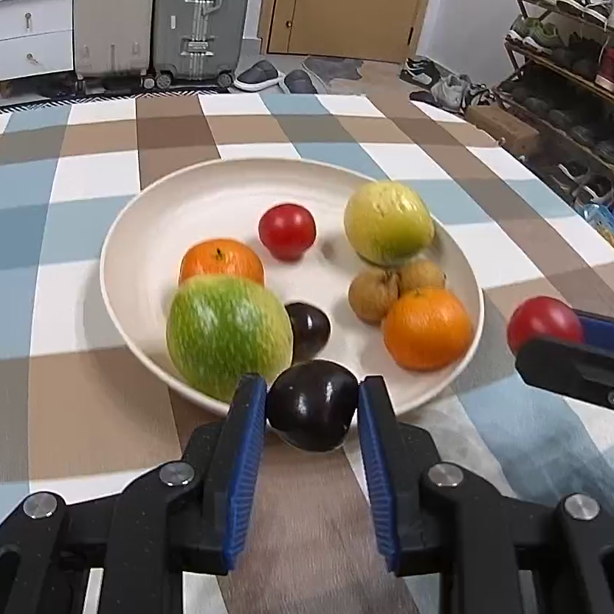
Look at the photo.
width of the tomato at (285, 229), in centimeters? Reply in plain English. Measured across, the tomato at (285, 229) comes to 3.1 centimeters.
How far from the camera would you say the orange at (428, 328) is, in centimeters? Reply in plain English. Along the camera's viewing axis, the orange at (428, 328) is 19.9 centimeters out.
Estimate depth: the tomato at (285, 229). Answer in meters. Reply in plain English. From the lens, the tomato at (285, 229) is about 0.249 meters away.
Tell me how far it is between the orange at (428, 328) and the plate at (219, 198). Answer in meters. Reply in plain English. The orange at (428, 328) and the plate at (219, 198) are 0.161 meters apart.
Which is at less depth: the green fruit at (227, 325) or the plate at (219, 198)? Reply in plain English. Comparing the green fruit at (227, 325) and the plate at (219, 198), the smaller distance from the camera belongs to the green fruit.
